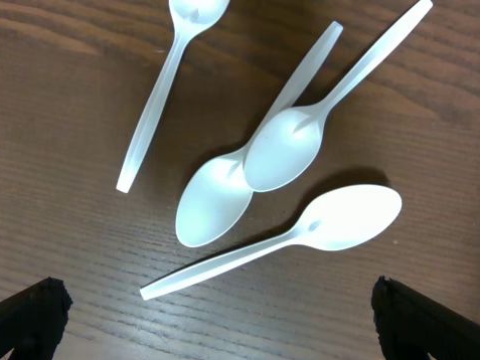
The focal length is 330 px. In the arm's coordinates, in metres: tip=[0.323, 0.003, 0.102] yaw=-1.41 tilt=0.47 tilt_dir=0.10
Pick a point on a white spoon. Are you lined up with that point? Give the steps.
White spoon: at (345, 217)
Spot straight below the gripper: (210, 241)
Error right in the picture ≈ 0.082 m
Error up in the picture ≈ 0.014 m
Picture right, in the arm's axes = (cos(yaw), sin(yaw)) = (cos(-1.41), sin(-1.41)) = (0.160, -0.987)
Picture up, in the arm's axes = (-sin(yaw), cos(yaw)) = (0.987, 0.160)
Move = error right · picture right + error up · picture up = 0.082 · (0.160, -0.987) + 0.014 · (0.987, 0.160) = (0.027, -0.079) m
Goal = tip + move = (0.323, 0.003) + (0.027, -0.079) = (0.350, -0.076) m
Length of the move = √(0.027² + (-0.079)²) = 0.083 m
Lined up (within 0.02 m)? 0.083 ≥ 0.02, so no
